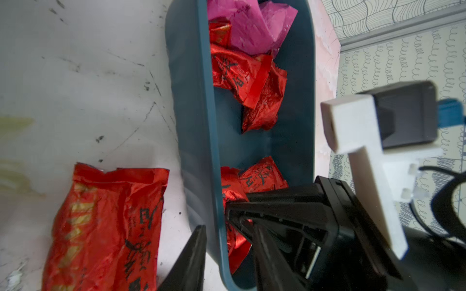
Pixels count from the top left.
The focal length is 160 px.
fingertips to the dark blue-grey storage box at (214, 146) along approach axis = 0.018 m
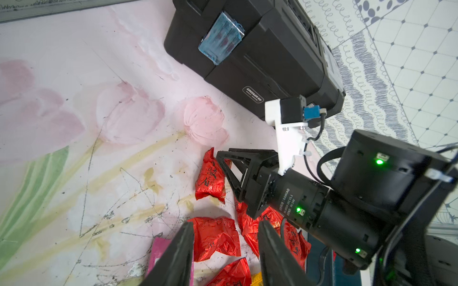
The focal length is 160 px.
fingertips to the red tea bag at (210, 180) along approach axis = 0.145 m
